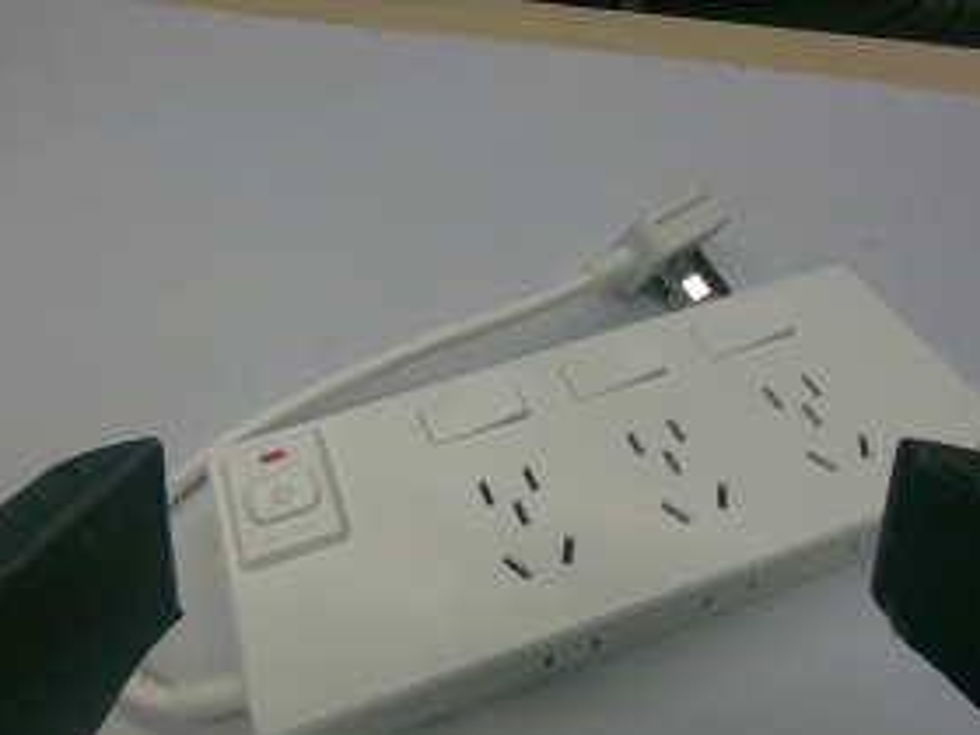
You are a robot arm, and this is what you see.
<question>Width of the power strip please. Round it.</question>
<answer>Approx. 8 cm</answer>
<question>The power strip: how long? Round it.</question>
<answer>Approx. 21 cm</answer>
